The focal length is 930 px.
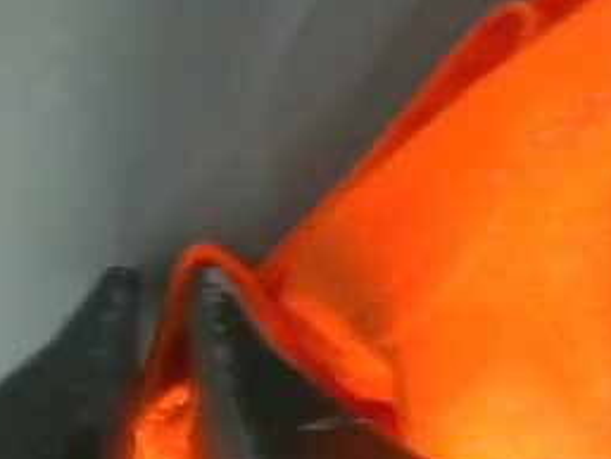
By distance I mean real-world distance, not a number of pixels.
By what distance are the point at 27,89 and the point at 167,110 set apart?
0.073 ft

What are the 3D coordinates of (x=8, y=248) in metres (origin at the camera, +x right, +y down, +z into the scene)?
(-0.049, 0.003, 0.149)

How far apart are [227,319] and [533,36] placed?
55 millimetres

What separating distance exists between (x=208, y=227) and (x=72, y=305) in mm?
27

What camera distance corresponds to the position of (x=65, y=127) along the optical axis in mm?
142

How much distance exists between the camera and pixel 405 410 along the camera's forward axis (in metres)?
0.128

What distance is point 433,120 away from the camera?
0.128m

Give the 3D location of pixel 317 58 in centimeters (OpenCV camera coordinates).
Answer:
(0.1, -2.5, 13.9)

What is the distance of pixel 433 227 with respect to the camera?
0.403ft

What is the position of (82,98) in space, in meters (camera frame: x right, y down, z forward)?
(-0.035, -0.020, 0.140)

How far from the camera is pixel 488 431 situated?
0.130 metres

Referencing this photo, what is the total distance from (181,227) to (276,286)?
0.019 meters

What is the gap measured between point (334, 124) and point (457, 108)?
0.93 inches

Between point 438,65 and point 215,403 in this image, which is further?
point 438,65

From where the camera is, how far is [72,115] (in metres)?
0.141

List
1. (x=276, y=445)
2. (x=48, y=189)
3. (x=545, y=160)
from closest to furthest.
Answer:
(x=276, y=445)
(x=545, y=160)
(x=48, y=189)

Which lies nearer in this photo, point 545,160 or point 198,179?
point 545,160

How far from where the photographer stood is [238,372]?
10.0cm

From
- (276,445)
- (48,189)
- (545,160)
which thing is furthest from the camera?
(48,189)

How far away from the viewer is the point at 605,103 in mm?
119

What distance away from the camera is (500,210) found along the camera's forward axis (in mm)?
121

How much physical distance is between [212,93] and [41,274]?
4.2cm
